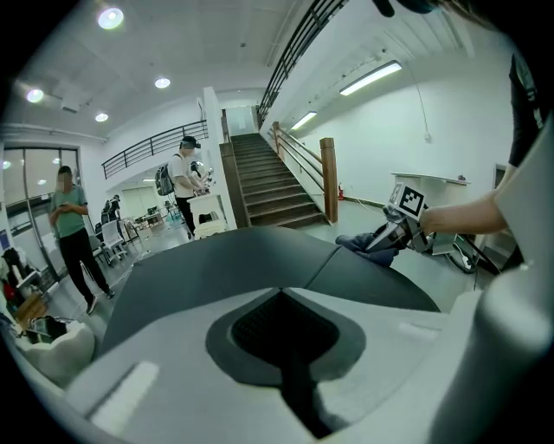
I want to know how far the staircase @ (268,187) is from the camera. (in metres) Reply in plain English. Estimated at 2.53 m.
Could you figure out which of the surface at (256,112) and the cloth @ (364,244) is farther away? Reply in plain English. The surface at (256,112), it's more distant.
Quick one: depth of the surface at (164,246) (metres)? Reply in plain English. Roughly 2.15 m.
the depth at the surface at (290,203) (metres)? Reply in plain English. The camera is 2.36 m from the surface at (290,203).
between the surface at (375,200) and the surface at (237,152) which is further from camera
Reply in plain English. The more distant is the surface at (237,152).
